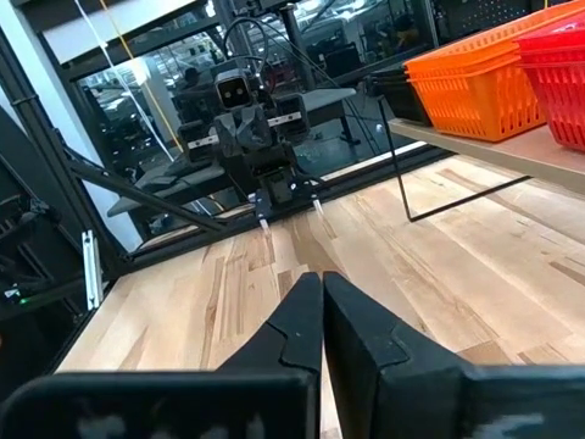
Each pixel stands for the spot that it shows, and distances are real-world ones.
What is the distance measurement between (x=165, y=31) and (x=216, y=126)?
311.4cm

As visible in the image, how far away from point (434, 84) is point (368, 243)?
0.891ft

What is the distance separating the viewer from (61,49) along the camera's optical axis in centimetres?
310.5

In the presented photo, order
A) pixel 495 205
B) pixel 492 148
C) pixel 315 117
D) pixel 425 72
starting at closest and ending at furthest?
pixel 492 148
pixel 425 72
pixel 495 205
pixel 315 117

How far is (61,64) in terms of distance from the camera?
3.14m

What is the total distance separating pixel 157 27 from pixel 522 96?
3.49 meters

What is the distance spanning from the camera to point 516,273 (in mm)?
396

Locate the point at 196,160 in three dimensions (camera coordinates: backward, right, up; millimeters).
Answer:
(-598, -145, 89)

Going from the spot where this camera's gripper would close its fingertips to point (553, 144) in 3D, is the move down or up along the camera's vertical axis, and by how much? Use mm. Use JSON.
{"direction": "up", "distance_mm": 69}

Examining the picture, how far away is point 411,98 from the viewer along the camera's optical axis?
0.43 meters

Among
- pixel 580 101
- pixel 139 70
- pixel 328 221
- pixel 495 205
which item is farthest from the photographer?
pixel 139 70

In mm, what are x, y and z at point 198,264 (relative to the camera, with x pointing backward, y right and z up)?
(-724, -174, -82)

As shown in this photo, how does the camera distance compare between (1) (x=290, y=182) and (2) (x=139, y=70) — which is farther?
(2) (x=139, y=70)

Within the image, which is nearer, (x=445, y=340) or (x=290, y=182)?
(x=445, y=340)

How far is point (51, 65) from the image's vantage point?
121.30 inches

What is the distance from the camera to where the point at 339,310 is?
0.08m

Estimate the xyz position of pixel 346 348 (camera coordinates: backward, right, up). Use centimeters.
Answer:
(-7.8, 1.1, -2.5)

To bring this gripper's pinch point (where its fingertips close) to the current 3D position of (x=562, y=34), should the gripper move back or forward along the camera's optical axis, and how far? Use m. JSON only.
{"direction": "forward", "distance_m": 0.087}

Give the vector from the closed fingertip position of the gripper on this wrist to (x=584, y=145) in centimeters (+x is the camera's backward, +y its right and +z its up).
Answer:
(-11.9, 15.8, 6.1)

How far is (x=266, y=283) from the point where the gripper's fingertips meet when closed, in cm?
45.9

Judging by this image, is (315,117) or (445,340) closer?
(445,340)

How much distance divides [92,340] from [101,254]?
23.8cm

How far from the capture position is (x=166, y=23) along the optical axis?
125.69 inches

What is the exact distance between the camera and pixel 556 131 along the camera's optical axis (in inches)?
9.76

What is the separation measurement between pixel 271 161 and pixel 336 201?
0.499 feet

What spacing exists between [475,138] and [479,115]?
1.20 inches

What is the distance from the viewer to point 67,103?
3.13 meters
